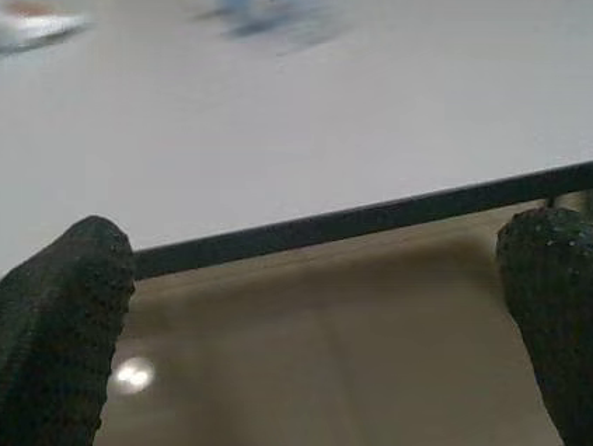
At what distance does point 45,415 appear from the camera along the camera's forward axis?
0.067 m

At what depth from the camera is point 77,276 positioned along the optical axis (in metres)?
0.077

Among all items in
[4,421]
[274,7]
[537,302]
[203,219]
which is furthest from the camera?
[274,7]

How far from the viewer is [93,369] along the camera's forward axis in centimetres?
8.2

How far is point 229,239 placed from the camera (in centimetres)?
25.7

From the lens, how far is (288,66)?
40.4 cm

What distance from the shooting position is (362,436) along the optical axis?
99.1cm

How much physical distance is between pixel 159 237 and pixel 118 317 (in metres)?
0.163

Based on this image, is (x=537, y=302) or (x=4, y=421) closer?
(x=4, y=421)

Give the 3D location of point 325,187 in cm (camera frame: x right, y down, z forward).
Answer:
(1.4, -1.7, 27.5)

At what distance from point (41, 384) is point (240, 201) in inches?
8.10

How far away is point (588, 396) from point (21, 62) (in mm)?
499

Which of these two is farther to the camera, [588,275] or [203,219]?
[203,219]

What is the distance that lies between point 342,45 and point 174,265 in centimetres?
24.4

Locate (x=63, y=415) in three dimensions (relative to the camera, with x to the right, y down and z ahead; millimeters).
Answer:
(-29, 24, 72)

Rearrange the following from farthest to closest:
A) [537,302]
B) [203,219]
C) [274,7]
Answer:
[274,7] → [203,219] → [537,302]

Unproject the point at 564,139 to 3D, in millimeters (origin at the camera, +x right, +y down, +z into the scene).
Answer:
(134, -42, 292)

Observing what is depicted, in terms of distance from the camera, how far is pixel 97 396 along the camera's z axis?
0.278ft

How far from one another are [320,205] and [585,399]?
0.629 feet

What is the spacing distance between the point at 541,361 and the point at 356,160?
20.9 cm

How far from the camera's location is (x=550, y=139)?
11.52 inches

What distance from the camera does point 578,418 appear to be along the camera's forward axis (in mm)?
79

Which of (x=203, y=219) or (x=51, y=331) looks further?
(x=203, y=219)
